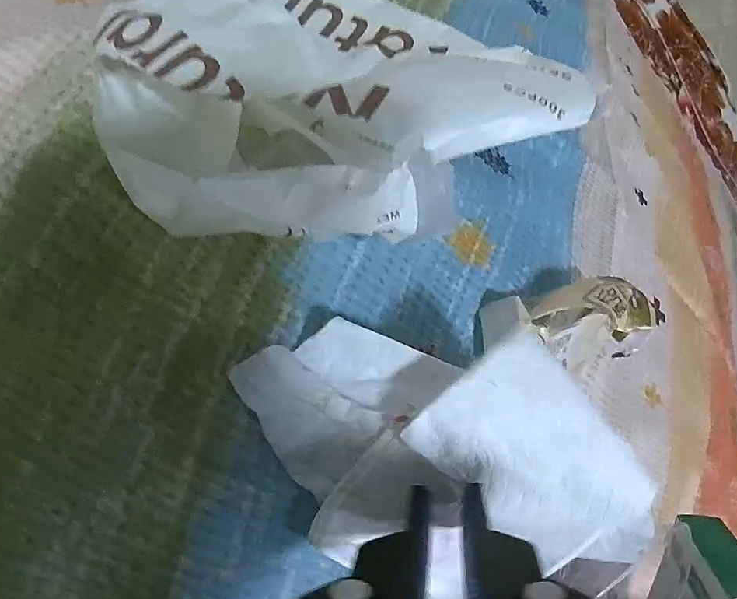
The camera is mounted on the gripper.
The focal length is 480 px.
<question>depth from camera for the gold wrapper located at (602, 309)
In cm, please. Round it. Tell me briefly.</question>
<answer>17 cm, roughly.</answer>
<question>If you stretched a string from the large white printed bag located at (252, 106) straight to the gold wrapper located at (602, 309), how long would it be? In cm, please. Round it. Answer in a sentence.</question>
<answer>The distance is about 14 cm.</answer>
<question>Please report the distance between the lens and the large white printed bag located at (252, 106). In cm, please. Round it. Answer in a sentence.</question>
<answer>That's 9 cm.</answer>
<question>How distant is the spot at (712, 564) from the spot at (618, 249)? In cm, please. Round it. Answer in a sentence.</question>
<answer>They're about 19 cm apart.</answer>
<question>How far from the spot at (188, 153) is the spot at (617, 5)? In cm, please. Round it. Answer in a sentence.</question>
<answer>They're about 71 cm apart.</answer>
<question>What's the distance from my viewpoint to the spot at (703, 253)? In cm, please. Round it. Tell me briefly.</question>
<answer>About 39 cm from the camera.</answer>
